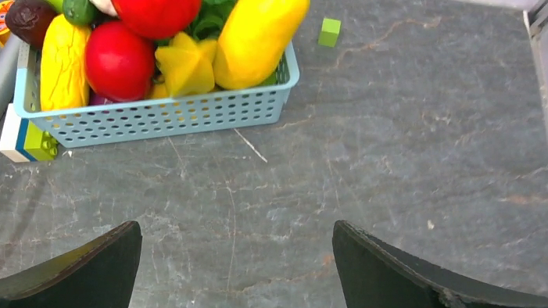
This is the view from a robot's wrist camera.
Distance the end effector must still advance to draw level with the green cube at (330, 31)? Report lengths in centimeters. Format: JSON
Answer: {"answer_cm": 37.3}
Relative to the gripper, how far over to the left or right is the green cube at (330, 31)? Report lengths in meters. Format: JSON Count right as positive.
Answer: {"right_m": 0.124}
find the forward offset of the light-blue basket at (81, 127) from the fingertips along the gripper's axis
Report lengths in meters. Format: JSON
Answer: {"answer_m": 0.205}
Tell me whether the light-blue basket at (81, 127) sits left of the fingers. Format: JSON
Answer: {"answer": true}
